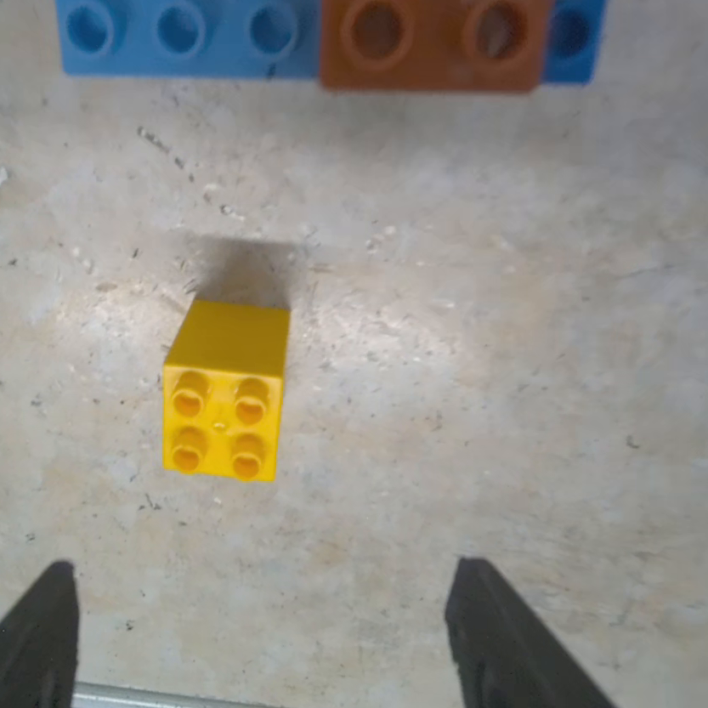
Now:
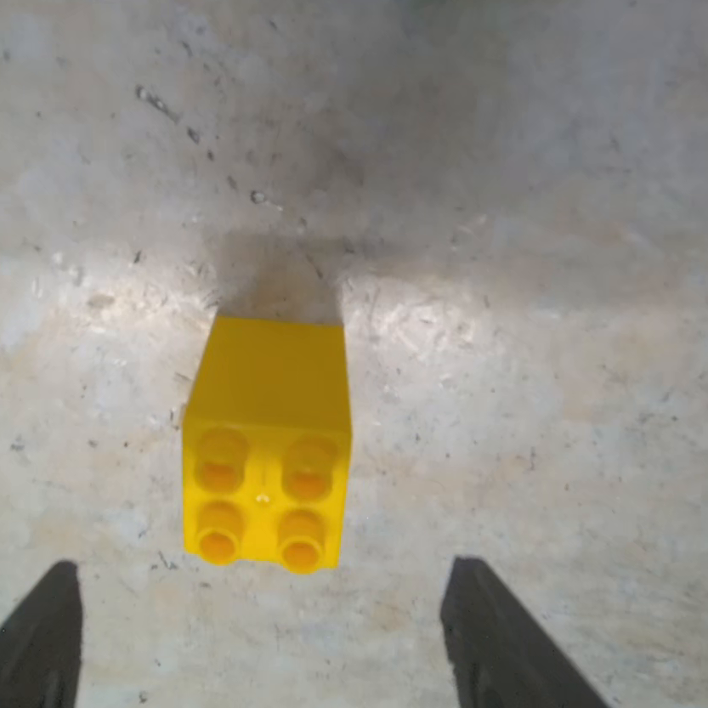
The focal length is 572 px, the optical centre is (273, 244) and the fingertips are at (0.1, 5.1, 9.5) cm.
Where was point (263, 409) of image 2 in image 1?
[221, 359]
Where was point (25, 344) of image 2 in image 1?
[47, 319]
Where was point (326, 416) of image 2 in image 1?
[268, 366]
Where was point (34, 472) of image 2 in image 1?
[48, 425]
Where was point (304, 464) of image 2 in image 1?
[249, 396]
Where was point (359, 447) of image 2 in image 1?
[302, 406]
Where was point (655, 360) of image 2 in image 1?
[526, 341]
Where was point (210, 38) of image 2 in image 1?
[192, 94]
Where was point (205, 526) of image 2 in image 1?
[177, 444]
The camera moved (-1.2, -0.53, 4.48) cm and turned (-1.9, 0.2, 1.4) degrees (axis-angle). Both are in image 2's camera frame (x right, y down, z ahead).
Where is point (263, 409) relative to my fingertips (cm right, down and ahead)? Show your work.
Match in image 1: (221, 359)
Lens distortion: small
Without the rotation = (221, 359) rotated by (1.9, -0.2, -1.4) degrees = (222, 341)
Disparity in y = 341 - 409 = -68 px
Pixels from centre = 341 - 244 = 97 px
Depth = (focal length * move down - pixels from centre * move ahead) / disparity = (572 * (-0.53) - 97 * 4.48) / (-68) = (-303.16 - 434.56) / (-68) = -737.72 / (-68) = 10.8 cm
Right of the camera ≈ -0.2 cm
Down from the camera ≈ 2.9 cm
Offset = (right, down, depth) - fingertips = (-0.2, 2.9, 10.8) - (0.1, 5.1, 9.5) = (-0.3, -2.2, 1.3) cm
Between the fingers? no
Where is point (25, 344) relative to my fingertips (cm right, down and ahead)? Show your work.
Match in image 1: (47, 319)
Lens distortion: small
Without the rotation = (47, 319) rotated by (1.9, -0.2, -1.4) degrees = (47, 305)
Disparity in y = 305 - 344 = -39 px
Pixels from centre = 305 - 244 = 61 px
Depth = (focal length * move down - pixels from centre * move ahead) / disparity = (572 * (-0.53) - 61 * 4.48) / (-39) = (-303.16 - 273.28) / (-39) = -576.44 / (-39) = 14.8 cm
Right of the camera ≈ -6.4 cm
Down from the camera ≈ 2.4 cm
Offset = (right, down, depth) - fingertips = (-6.4, 2.4, 14.8) - (0.1, 5.1, 9.5) = (-6.5, -2.7, 5.3) cm
Between the fingers? no
